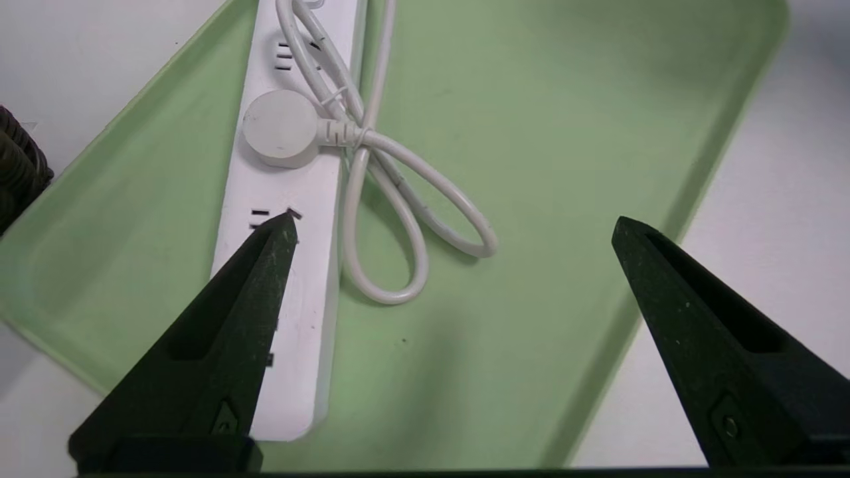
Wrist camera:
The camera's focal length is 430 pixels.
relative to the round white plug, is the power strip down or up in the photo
down
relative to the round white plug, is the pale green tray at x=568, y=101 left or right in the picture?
right
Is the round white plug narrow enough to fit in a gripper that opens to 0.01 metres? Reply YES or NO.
NO
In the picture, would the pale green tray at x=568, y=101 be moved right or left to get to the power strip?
left
